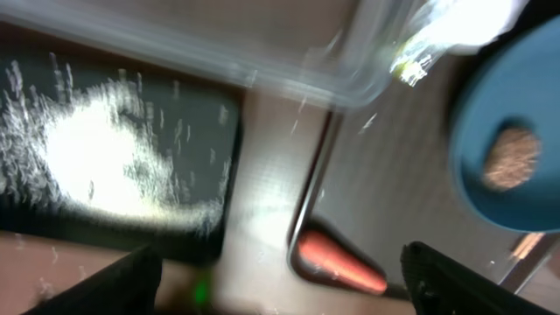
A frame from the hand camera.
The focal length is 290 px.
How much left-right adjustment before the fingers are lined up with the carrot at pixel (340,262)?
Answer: Relative to the jaws, the side-to-side position of the carrot at pixel (340,262) is 0.067 m right.
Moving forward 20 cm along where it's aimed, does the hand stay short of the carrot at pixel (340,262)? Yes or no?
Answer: no
